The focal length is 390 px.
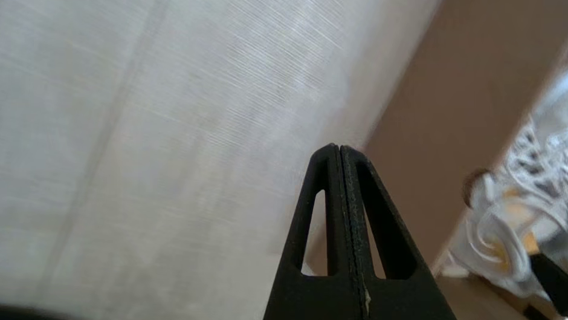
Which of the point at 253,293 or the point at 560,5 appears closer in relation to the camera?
the point at 560,5

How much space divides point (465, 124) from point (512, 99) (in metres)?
0.030

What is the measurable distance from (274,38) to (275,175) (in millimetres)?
94

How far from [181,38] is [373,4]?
5.14 inches

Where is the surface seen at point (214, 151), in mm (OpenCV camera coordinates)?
(-46, -6, 262)

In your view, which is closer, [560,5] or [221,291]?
[560,5]

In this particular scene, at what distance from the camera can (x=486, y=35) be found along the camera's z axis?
249mm

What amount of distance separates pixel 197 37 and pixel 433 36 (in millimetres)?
166

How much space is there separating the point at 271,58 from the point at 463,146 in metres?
0.134

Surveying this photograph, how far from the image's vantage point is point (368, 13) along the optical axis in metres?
0.269

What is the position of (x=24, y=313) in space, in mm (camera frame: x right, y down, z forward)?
(-163, 96, 248)

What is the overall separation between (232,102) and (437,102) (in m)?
0.139

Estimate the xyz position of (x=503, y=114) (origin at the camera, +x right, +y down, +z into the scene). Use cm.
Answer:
(13.0, -2.7, 22.7)

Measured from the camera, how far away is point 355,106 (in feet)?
0.956

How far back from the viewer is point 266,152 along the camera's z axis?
0.909 ft

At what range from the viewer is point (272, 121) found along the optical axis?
0.271 meters

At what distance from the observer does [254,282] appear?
31.1 centimetres

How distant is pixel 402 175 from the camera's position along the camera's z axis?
27.5 centimetres

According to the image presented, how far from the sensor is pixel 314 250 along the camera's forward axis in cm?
32.3

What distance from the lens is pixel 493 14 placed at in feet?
0.817
